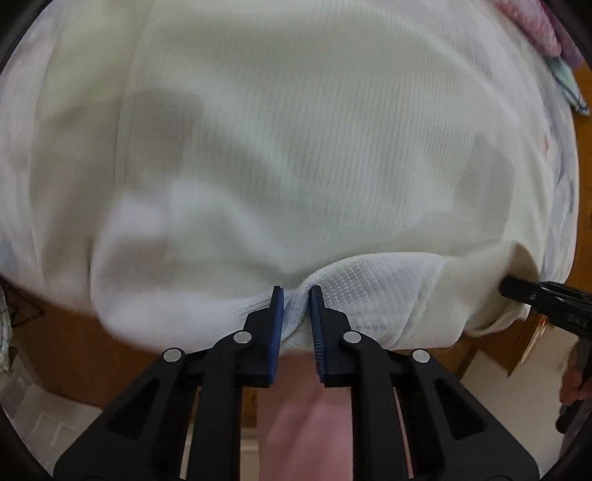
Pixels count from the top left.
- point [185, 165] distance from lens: 0.122 m
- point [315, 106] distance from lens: 0.130 m
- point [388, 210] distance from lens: 0.156 m
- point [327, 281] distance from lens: 0.130 m
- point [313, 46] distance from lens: 0.117 m
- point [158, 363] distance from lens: 0.062 m
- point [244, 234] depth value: 0.135 m
